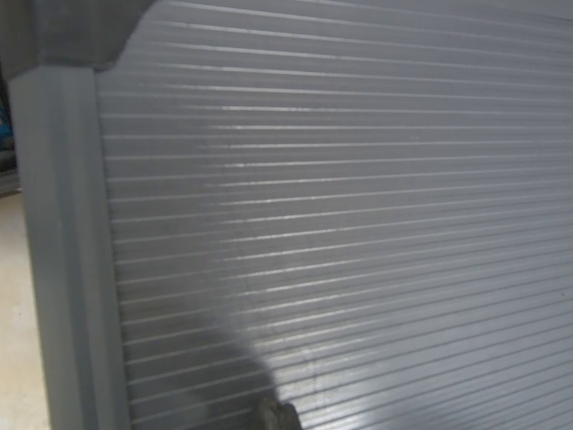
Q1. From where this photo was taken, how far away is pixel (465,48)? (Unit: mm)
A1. I'd estimate 122 mm.

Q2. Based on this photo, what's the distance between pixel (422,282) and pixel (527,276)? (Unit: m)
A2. Looks like 0.051 m.

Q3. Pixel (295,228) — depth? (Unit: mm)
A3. 95 mm or so.

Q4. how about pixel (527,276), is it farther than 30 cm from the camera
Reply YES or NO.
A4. NO

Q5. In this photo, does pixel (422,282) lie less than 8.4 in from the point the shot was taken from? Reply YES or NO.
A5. YES

